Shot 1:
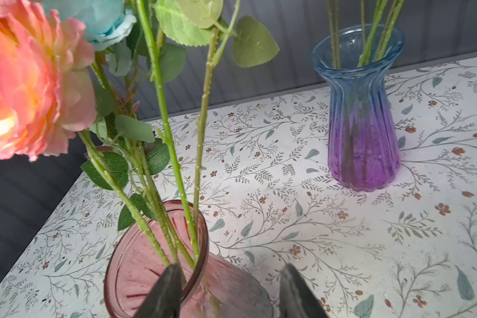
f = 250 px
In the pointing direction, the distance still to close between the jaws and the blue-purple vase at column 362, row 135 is 239 mm.
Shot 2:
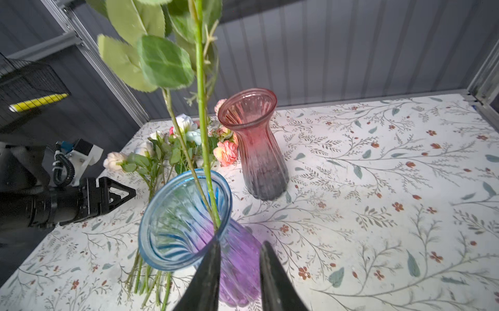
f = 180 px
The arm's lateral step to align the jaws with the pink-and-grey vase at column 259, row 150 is 37 mm right.
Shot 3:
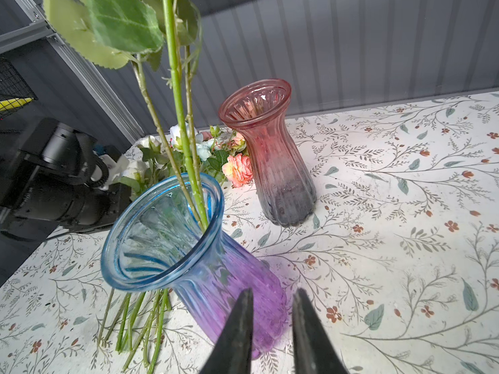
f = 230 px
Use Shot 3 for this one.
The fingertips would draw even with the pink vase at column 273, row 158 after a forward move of 229 mm.
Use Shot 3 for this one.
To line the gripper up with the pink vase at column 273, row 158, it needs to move 4 mm right.
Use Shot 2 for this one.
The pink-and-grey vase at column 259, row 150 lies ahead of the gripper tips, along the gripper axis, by 216 mm.
